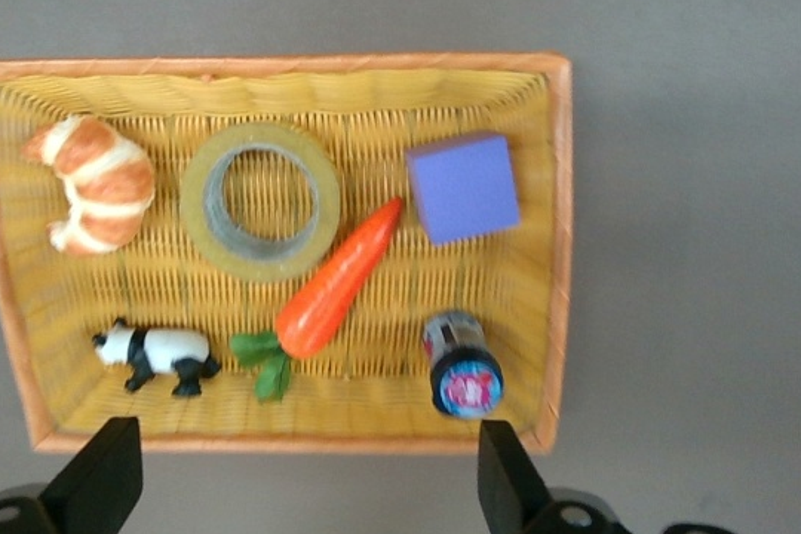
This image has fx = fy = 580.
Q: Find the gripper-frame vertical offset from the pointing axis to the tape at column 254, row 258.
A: up by 2.5 cm
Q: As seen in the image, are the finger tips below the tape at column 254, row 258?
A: yes
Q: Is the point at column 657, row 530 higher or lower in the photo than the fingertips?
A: lower
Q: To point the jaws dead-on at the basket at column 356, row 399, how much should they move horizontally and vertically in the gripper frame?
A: right by 1.8 cm, then down by 9.4 cm
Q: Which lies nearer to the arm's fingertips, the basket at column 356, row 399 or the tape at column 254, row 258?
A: tape
